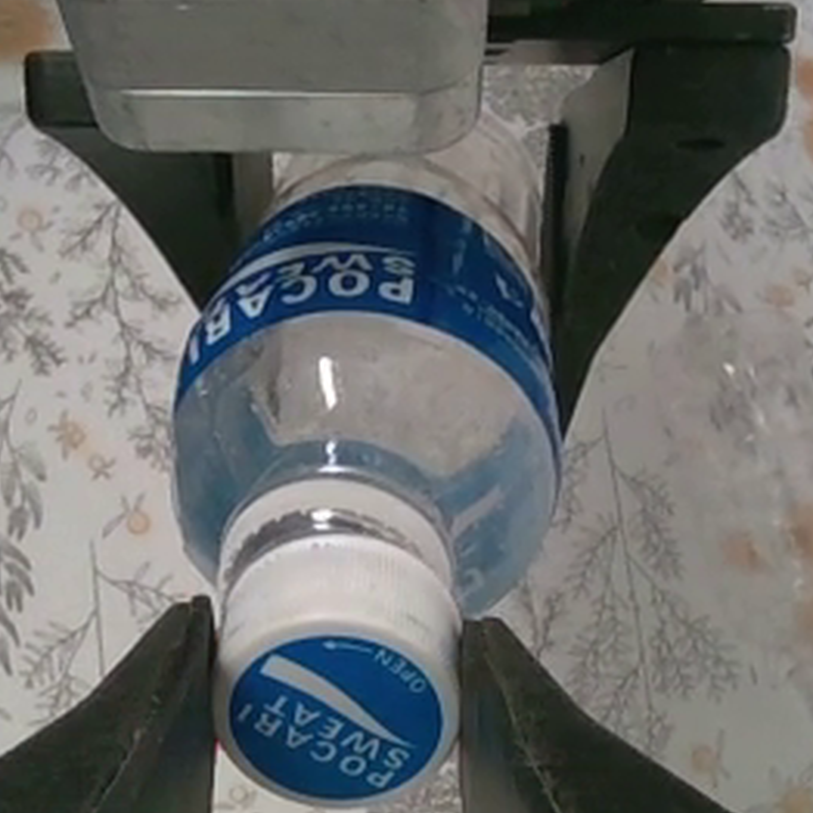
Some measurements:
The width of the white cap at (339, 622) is 3 centimetres.
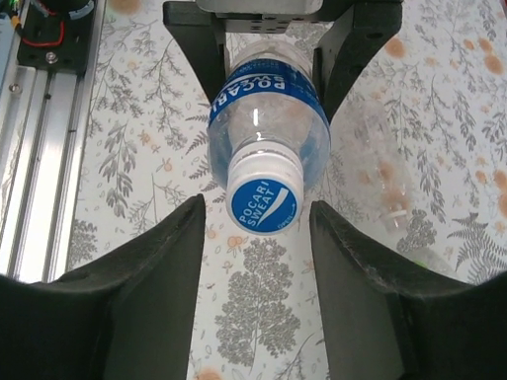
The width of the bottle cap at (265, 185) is 3 centimetres.
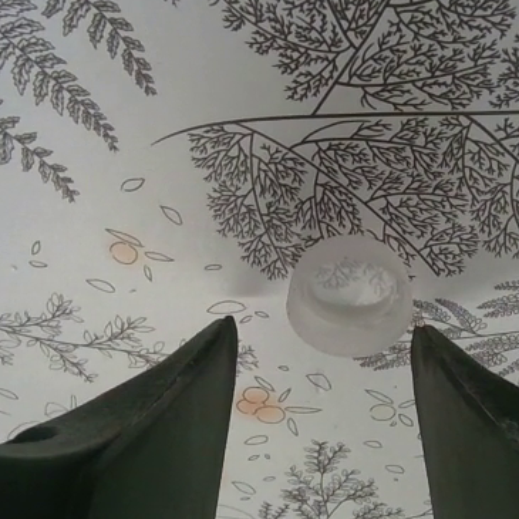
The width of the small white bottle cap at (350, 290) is 3 centimetres.
